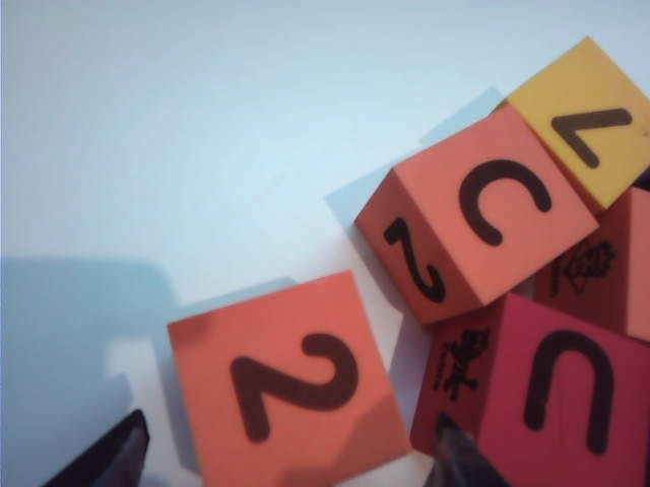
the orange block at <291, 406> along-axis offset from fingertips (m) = 0.016
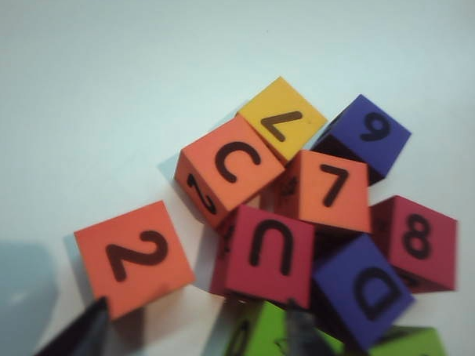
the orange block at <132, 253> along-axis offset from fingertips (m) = 0.082
